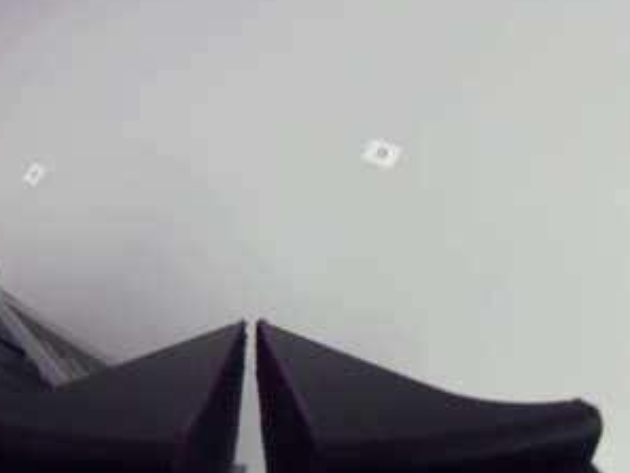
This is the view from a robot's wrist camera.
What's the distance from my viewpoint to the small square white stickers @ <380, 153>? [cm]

26.1 cm from the camera.

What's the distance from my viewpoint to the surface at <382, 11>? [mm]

Estimated at 323 mm.

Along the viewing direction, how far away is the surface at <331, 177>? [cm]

It's 25.8 cm away.

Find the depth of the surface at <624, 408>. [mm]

Close to 176 mm.

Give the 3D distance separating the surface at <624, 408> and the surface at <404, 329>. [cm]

Roughly 11.4 cm in a straight line.

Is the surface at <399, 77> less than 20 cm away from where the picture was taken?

No.

